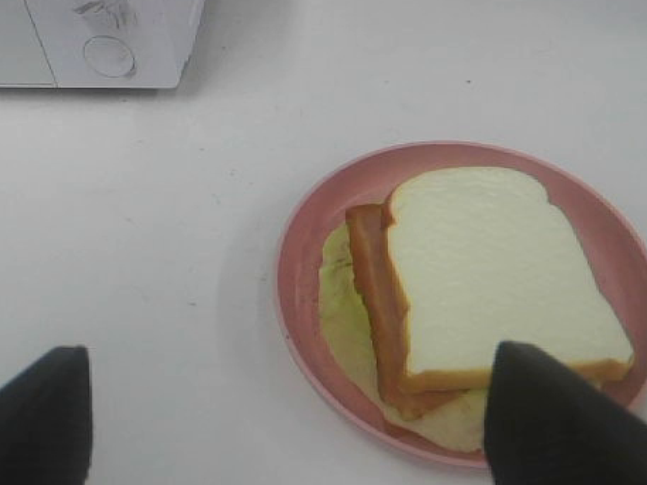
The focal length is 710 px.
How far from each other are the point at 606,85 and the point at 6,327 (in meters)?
0.451

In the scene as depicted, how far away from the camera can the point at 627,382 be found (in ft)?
1.191

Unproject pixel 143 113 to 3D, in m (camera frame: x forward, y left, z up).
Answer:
(0.529, 0.137, 0.098)

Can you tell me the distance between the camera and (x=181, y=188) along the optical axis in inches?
18.89

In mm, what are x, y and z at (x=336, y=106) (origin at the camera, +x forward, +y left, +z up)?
(529, -10, 102)

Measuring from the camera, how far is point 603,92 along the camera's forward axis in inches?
21.04

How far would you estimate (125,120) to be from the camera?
1.717 feet

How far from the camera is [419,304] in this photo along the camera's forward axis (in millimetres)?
359

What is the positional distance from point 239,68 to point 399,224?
239 mm

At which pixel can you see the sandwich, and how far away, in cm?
(501, 267), 37.4 cm

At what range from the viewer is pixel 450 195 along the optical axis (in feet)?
1.328

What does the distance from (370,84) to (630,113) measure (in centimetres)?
18.8

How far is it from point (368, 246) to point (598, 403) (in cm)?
29.7

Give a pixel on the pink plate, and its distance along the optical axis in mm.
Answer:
(310, 255), 426 mm

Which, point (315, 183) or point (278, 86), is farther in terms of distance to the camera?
point (278, 86)

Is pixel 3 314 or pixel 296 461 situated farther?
pixel 3 314

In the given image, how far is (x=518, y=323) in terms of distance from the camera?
353 millimetres

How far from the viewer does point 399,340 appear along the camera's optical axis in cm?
35.3

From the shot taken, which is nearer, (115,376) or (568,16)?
(115,376)
